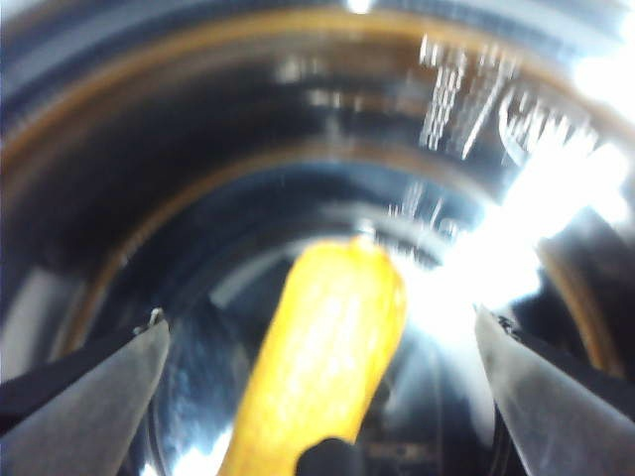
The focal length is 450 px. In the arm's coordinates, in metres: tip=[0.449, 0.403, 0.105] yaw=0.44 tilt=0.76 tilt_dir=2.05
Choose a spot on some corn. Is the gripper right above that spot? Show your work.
Corn: at (332, 347)
Where the gripper would land: (325, 322)
Error right in the image: about 0.003 m
Error up in the image: about -0.008 m
Image right, in the arm's axes = (cos(yaw), sin(yaw)) = (cos(0.44), sin(0.44)) = (0.905, 0.426)
Image up, in the arm's axes = (-sin(yaw), cos(yaw)) = (-0.426, 0.905)
Move = error right * image right + error up * image up = 0.003 * (0.905, 0.426) + (-0.008) * (-0.426, 0.905) = (0.006, -0.006) m
Goal = tip + move = (0.449, 0.403) + (0.006, -0.006) = (0.455, 0.397) m
Distance to move = sqrt(0.006^2 + (-0.006)^2) = 0.008 m
Lined up (within 0.02 m)? 0.008 < 0.02, so yes
